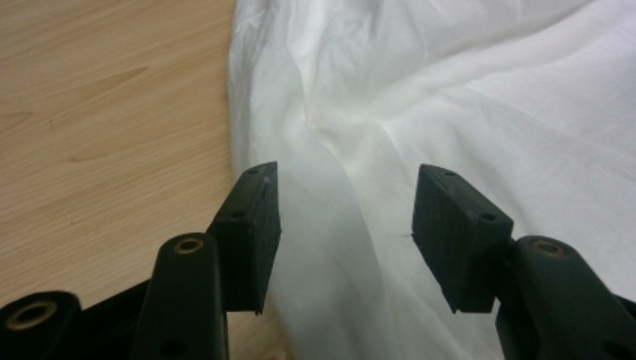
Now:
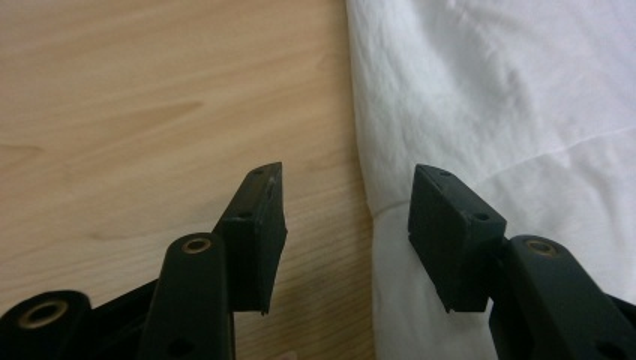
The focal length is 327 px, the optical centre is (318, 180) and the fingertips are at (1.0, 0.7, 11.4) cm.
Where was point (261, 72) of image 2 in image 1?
[191, 41]
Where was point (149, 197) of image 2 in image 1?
[110, 131]
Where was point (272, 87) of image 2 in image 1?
[198, 50]
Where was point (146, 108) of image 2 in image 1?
[106, 77]
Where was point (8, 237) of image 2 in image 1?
[11, 169]
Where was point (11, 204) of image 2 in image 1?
[12, 149]
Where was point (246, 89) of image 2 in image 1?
[179, 53]
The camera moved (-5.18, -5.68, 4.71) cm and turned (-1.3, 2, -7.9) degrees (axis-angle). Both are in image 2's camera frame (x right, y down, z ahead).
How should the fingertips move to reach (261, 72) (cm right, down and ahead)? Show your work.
Match in image 1: (191, 41)
Lens distortion: small
Corrected for the turn = (191, 41) rotated by (1.3, -2, 7.9) degrees = (198, 13)
Parallax in x = 198 − 261 = -63 px
Pixels from centre = 198 − 318 = -120 px
Depth = (focal length × move right − pixels from centre × move ahead) / parallax = (327 × (-5.18) − (-120) × 4.71) / (-63) = (-1693.86 − (-565.2)) / (-63) = -1128.66 / (-63) = 17.9 cm
Right of the camera = (x − centre x) × depth / focal length = (261 − 318) × 17.9 / 327 = -3.1 cm
Down from the camera = (y − centre y) × depth / focal length = (72 − 180) × 17.9 / 327 = -5.9 cm
From the fingertips = (right, down, depth) − fingertips = (-3.1, -5.9, 17.9) − (1.0, 0.7, 11.4) = (-4.1, -6.6, 6.5) cm
Would the fingertips close on that exact spot? no
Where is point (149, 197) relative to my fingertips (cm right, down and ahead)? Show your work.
Match in image 1: (110, 131)
Lens distortion: small
Corrected for the turn = (110, 131) rotated by (1.3, -2, 7.9) degrees = (102, 92)
Parallax in y = 92 − 197 = -105 px
Pixels from centre = 92 − 180 = -88 px
Depth = (focal length × move down − pixels from centre × move ahead) / parallax = (327 × (-5.68) − (-88) × 4.71) / (-105) = (-1857.36 − (-414.48)) / (-105) = -1442.88 / (-105) = 13.7 cm
Right of the camera = (x − centre x) × depth / focal length = (149 − 318) × 13.7 / 327 = -7.1 cm
Down from the camera = (y − centre y) × depth / focal length = (197 − 180) × 13.7 / 327 = 0.7 cm
From the fingertips = (right, down, depth) − fingertips = (-7.1, 0.7, 13.7) − (1.0, 0.7, 11.4) = (-8.1, 0.0, 2.3) cm
Would the fingertips close on that exact spot? no
